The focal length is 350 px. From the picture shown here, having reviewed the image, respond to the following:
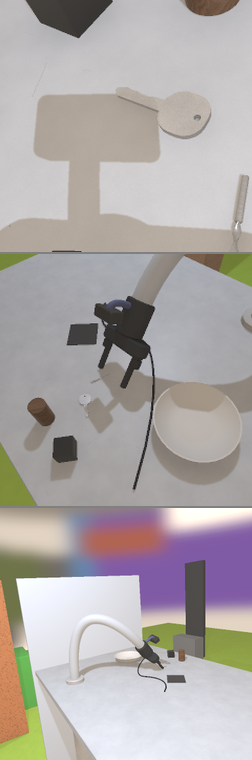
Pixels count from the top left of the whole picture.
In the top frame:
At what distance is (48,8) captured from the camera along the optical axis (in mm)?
243

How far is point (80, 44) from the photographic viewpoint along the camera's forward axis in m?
0.248

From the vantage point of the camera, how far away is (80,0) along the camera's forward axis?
0.787 feet

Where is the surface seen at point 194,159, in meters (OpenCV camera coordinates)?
(0.035, 0.017, 0.176)

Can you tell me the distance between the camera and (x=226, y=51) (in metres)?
0.208

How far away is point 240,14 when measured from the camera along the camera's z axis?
22.0cm

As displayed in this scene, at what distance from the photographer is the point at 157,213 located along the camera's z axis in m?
0.166

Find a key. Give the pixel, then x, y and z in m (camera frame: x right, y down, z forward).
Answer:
(174, 111), at (0.027, -0.008, 0.191)

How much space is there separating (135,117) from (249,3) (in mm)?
106

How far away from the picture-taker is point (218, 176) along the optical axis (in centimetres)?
16.7

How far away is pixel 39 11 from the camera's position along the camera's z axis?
10.14 inches

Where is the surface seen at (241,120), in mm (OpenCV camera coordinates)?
(60, -3, 180)
